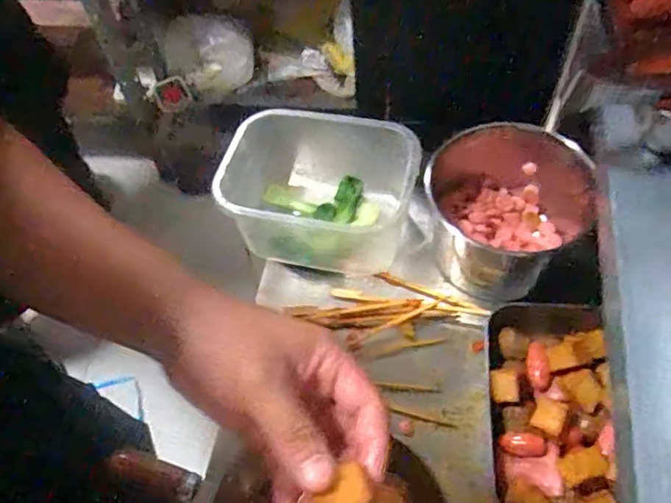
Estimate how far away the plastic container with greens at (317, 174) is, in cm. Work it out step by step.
Endpoints: (211, 187), (414, 187)
Physical size ≈ 21.4 cm
Size in the image = 414 − 211 = 203 px
Focal length ≈ 590 px
Distance from the camera = focal length × physical size ÷ size in the image = 590 × 21.4 ÷ 203 = 62.2 cm
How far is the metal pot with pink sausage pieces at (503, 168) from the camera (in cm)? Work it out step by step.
Endpoints: (506, 122), (506, 302)
Physical size ≈ 18.2 cm
Size in the image = 302 − 122 = 180 px
Distance from the camera = focal length × physical size ÷ size in the image = 590 × 18.2 ÷ 180 = 59.7 cm
